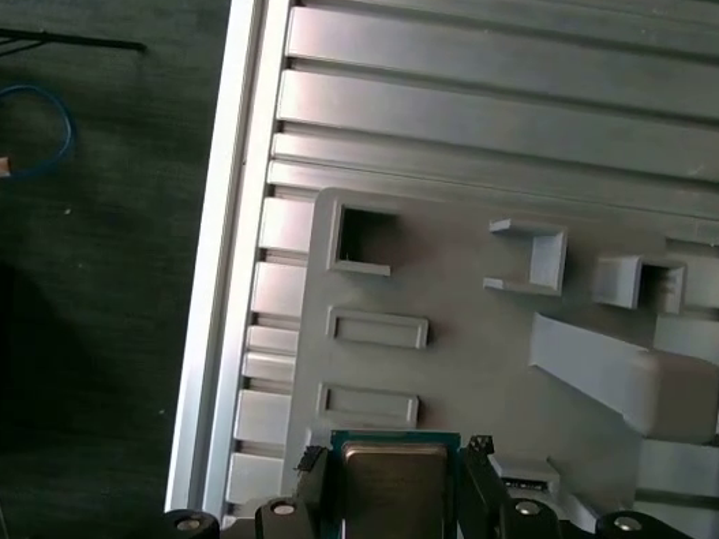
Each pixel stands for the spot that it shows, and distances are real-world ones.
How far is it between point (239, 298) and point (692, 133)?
303 millimetres

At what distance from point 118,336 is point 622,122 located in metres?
1.113

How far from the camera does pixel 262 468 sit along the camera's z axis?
1.111 feet

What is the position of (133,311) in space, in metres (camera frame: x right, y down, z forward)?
(-0.492, 0.092, 1.175)

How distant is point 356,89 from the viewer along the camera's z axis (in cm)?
33.2

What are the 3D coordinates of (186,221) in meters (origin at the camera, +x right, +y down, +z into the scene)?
(-0.376, -0.104, 1.173)

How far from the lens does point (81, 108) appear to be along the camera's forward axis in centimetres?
117.7

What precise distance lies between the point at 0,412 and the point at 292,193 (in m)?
1.182

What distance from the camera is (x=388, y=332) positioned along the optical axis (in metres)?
0.321

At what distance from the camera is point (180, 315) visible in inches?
46.20

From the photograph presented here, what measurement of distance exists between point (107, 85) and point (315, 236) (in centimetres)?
107.2

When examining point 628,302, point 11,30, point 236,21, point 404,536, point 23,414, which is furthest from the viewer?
point 23,414

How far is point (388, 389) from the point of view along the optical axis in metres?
0.330

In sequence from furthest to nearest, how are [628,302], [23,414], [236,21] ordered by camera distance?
[23,414], [236,21], [628,302]

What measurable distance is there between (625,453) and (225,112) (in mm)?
326

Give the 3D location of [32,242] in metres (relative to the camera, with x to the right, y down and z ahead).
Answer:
(-0.717, -0.060, 1.176)

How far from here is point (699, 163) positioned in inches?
13.27

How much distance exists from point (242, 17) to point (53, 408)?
1.137 metres

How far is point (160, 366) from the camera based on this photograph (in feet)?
3.856

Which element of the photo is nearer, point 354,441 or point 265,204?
point 354,441

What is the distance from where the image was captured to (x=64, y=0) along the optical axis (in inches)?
46.27

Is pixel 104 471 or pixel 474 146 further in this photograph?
pixel 104 471

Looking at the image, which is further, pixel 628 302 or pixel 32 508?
pixel 32 508
